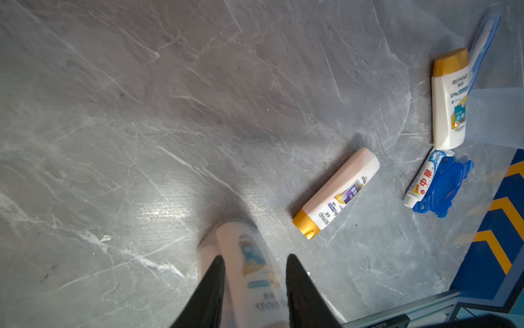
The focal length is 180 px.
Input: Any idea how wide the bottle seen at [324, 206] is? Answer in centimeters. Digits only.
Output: 3
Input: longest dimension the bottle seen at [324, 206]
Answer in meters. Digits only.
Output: 0.12
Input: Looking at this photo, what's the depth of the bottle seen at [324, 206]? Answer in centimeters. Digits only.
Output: 21
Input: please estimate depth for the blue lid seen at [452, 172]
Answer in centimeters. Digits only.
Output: 30
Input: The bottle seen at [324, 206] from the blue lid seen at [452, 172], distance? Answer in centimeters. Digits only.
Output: 26
